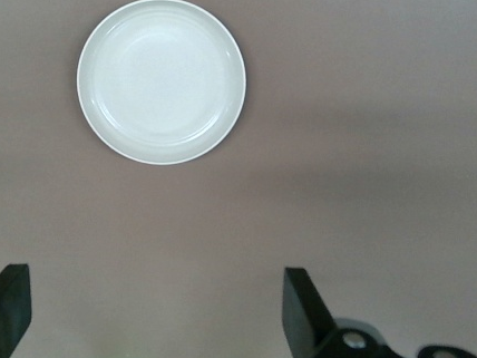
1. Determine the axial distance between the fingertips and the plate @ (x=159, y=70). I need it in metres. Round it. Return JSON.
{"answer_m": 0.37}
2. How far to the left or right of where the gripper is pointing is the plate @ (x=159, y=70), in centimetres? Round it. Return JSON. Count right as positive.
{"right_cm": -2}
